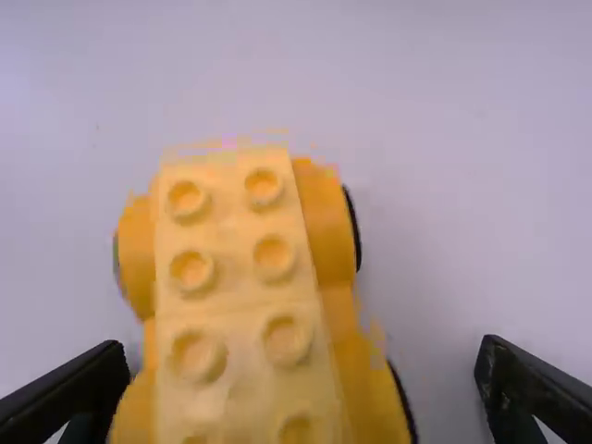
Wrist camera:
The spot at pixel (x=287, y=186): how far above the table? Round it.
4 centimetres.
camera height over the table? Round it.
11 centimetres.
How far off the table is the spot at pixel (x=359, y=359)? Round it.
4 centimetres.
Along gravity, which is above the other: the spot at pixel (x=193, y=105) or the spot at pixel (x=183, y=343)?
The spot at pixel (x=183, y=343).
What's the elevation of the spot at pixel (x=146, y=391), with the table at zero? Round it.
4 centimetres.
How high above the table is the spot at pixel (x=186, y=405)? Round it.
4 centimetres.
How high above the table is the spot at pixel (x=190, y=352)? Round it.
4 centimetres.
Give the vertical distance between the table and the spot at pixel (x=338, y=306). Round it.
3 centimetres.
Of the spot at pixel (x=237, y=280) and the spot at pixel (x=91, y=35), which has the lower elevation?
The spot at pixel (x=91, y=35).
